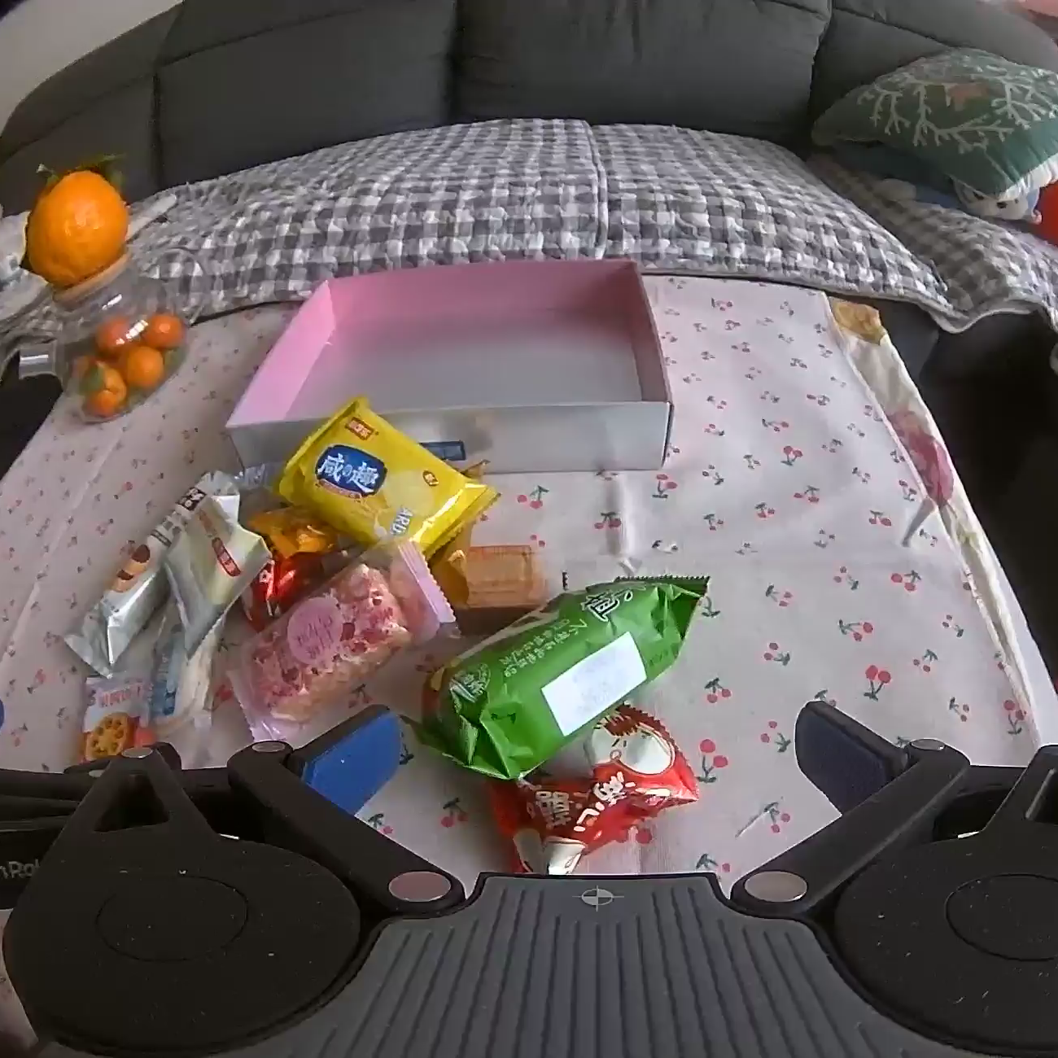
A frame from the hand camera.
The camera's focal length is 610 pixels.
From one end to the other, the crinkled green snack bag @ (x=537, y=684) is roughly 114 millimeters.
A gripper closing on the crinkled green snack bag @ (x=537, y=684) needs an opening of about 44 millimeters.
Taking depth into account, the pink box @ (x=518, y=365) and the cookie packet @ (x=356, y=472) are 182 millimeters apart.
